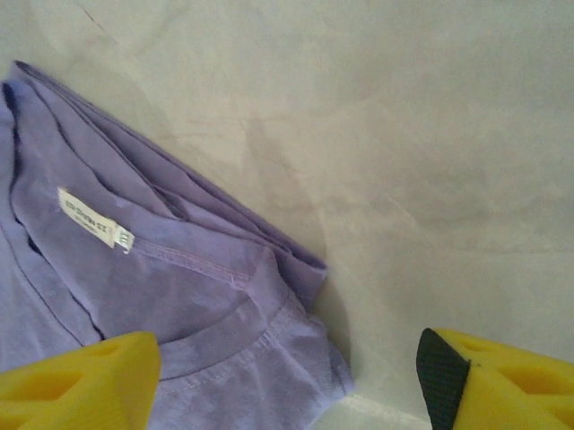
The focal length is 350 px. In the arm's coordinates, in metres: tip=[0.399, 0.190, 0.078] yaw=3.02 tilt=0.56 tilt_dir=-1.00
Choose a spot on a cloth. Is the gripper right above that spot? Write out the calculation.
Cloth: at (210, 278)
Going straight down, the gripper lands at: (342, 291)
Offset right in the picture ≈ -0.063 m
Offset up in the picture ≈ 0.002 m
Picture right, in the arm's axes = (cos(yaw), sin(yaw)) = (cos(3.02), sin(3.02)) = (-0.993, 0.121)
Picture up, in the arm's axes = (-sin(yaw), cos(yaw)) = (-0.121, -0.993)
Move = offset right · picture right + offset up · picture up = -0.063 · (-0.993, 0.121) + 0.002 · (-0.121, -0.993) = (0.062, -0.010) m
Goal = tip + move = (0.399, 0.190) + (0.062, -0.010) = (0.461, 0.180) m
Distance to move = √(0.062² + (-0.010)²) = 0.063 m
Lined up (within 0.02 m)? 0.063 ≥ 0.02, so no
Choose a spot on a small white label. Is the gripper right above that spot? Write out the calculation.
Small white label: at (100, 226)
Going straight down, the gripper lands at: (342, 291)
Offset right in the picture ≈ -0.121 m
Offset up in the picture ≈ 0.027 m
Picture right, in the arm's axes = (cos(yaw), sin(yaw)) = (cos(3.02), sin(3.02)) = (-0.993, 0.121)
Picture up, in the arm's axes = (-sin(yaw), cos(yaw)) = (-0.121, -0.993)
Move = offset right · picture right + offset up · picture up = -0.121 · (-0.993, 0.121) + 0.027 · (-0.121, -0.993) = (0.117, -0.041) m
Goal = tip + move = (0.399, 0.190) + (0.117, -0.041) = (0.516, 0.149) m
Distance to move = √(0.117² + (-0.041)²) = 0.124 m
Lined up (within 0.02 m)? 0.124 ≥ 0.02, so no
